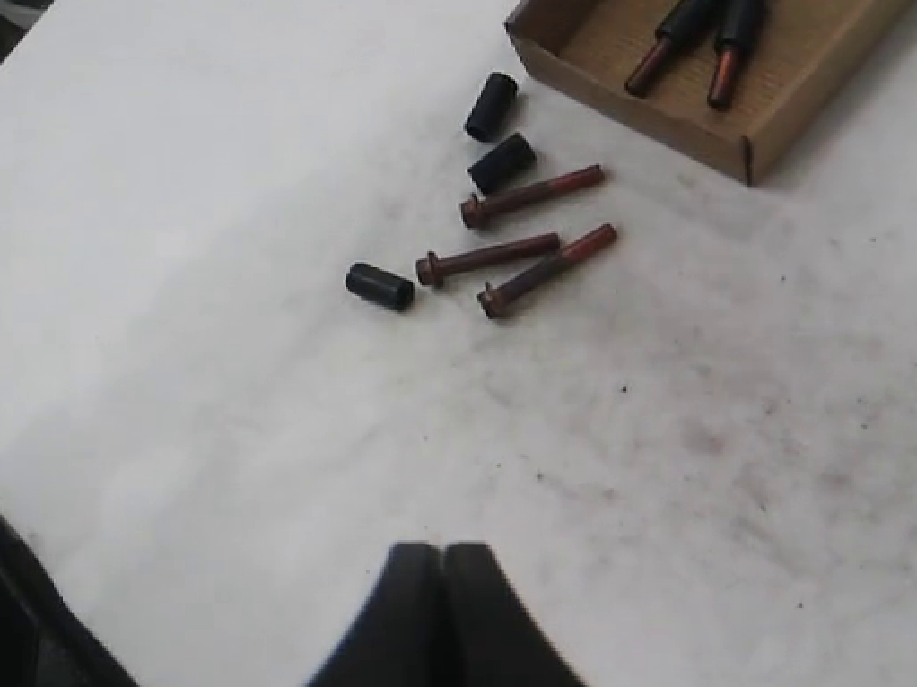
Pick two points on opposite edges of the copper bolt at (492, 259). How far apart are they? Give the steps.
True size ≈ 7.1 cm
Edges: (416, 271), (556, 250)
Size in the image = √((556 − 416)² + (271 − 250)²) = 142 px
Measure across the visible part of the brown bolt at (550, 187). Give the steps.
True size ≈ 7.2 cm
Edges: (464, 216), (602, 170)
Size in the image = √((602 − 464)² + (216 − 170)²) = 145 px
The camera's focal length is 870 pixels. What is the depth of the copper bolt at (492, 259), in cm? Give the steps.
Distance from the camera = focal length × true size / size in the image = 870 × 7.1 / 142 = 43.5 cm
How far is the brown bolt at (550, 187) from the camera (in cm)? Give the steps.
Distance from the camera = focal length × true size / size in the image = 870 × 7.2 / 145 = 43.2 cm
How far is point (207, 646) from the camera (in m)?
0.432
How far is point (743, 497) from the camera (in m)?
0.360
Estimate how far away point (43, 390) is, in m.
0.541
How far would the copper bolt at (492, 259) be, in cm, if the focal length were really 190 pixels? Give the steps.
Distance from the camera = focal length × true size / size in the image = 190 × 7.1 / 142 = 9.5 cm
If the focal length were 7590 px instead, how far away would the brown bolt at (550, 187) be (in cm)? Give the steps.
Distance from the camera = focal length × true size / size in the image = 7590 × 7.2 / 145 = 376.9 cm
